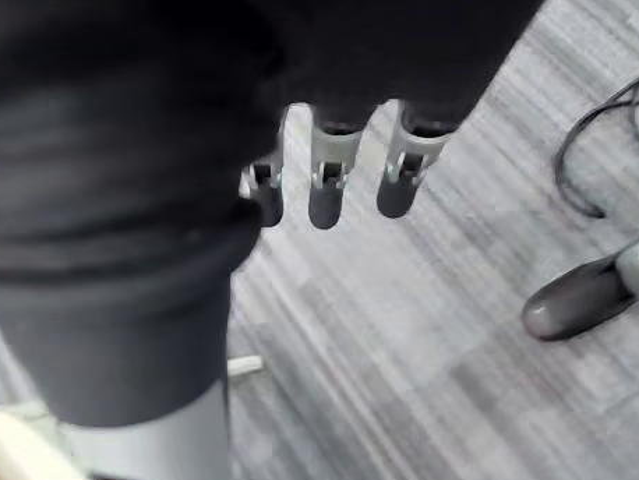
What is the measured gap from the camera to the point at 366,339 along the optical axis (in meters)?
0.611

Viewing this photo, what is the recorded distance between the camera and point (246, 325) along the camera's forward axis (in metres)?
0.684

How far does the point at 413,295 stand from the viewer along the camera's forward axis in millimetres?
597

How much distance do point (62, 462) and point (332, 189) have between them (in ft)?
0.888

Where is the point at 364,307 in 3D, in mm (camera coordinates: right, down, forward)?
(67, 102, 618)

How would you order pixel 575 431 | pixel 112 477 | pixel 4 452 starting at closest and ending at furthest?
pixel 112 477 < pixel 4 452 < pixel 575 431

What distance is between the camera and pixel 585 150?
554 millimetres

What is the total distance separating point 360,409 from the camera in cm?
59.8

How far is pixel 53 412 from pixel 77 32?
50mm

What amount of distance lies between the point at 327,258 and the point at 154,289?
1.969 ft

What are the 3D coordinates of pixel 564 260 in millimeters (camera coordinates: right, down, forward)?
(309, 27, 543)

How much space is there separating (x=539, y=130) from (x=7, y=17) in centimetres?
63.5

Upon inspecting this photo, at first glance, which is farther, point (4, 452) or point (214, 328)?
point (4, 452)

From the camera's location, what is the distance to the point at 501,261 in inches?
22.29

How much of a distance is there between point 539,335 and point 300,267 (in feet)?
1.118

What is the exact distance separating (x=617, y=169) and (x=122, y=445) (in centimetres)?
63.3

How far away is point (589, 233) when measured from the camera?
0.539 metres

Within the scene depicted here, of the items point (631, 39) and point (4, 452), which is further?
point (631, 39)

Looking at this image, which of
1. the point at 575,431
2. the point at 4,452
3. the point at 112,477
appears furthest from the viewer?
the point at 575,431

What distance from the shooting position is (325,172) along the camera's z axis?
15.1cm

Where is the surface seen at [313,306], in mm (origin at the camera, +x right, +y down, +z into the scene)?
(-9, 104, 647)

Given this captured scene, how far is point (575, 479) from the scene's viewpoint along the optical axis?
497 mm

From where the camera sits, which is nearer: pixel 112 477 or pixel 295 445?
pixel 112 477
